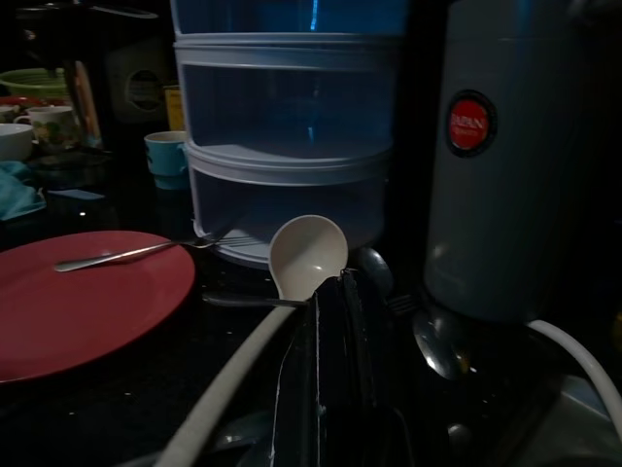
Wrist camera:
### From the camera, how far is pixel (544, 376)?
29.0 centimetres

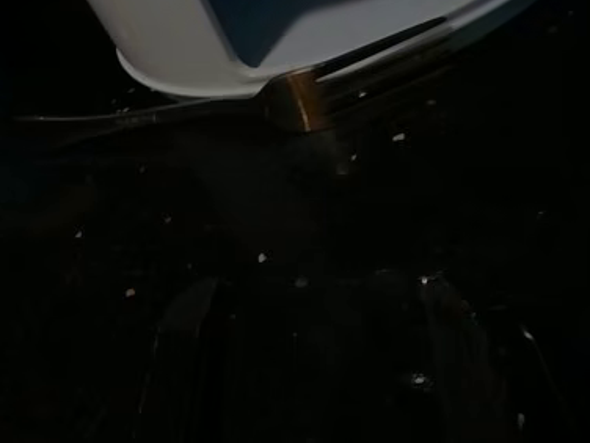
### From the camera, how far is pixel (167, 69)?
25.5 centimetres

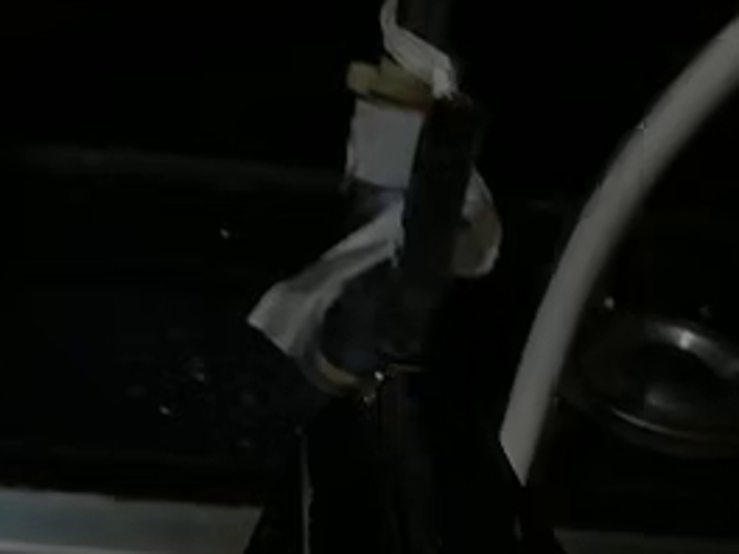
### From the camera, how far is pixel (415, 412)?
9.6 centimetres

